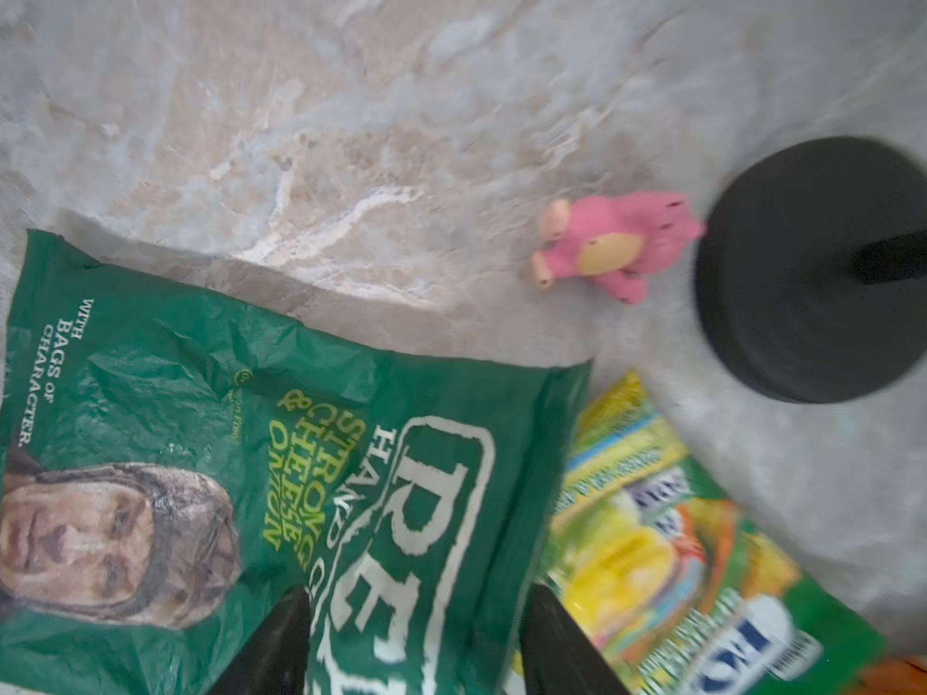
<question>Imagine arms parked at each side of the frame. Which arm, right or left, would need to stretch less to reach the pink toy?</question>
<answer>right</answer>
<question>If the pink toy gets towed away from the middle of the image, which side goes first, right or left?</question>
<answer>right</answer>
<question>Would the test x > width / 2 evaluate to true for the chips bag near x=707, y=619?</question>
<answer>yes</answer>
